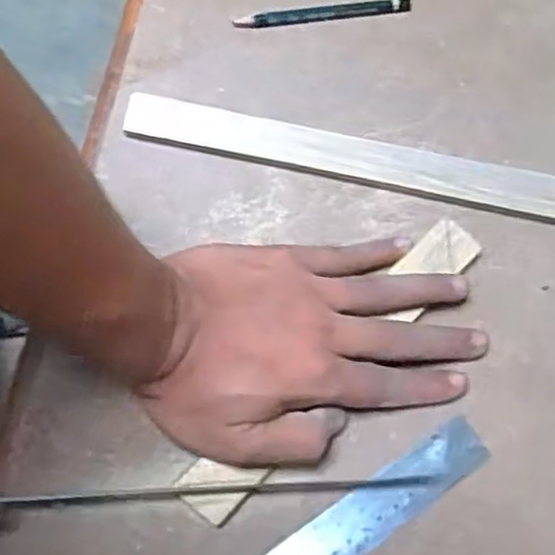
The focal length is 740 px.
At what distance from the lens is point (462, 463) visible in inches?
15.54

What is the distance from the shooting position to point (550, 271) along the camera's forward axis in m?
0.426

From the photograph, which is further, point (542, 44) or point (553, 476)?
point (542, 44)

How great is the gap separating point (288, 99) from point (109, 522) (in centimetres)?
25.4

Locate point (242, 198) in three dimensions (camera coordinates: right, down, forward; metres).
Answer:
(-0.020, -0.046, 0.425)

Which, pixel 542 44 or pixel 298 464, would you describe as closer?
pixel 298 464

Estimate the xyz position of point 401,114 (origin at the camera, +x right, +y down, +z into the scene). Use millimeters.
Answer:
(76, -99, 442)

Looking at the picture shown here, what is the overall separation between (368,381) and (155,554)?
5.38 inches

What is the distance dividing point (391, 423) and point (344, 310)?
0.224 feet

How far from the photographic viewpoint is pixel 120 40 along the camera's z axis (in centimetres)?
44.4

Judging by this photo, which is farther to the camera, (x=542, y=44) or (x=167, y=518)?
(x=542, y=44)

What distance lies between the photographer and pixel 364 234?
42.5 cm

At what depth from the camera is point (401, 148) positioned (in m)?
0.432

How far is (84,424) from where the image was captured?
38.8 centimetres

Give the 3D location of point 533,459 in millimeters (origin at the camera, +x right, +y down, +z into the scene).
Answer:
(139, 98, 397)

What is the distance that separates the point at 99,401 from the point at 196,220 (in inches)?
4.43

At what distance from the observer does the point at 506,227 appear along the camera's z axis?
1.409 ft

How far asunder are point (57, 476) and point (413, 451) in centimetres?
18.3

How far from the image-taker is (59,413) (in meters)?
0.389

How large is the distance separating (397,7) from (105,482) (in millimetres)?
331

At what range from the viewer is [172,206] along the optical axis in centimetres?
42.4
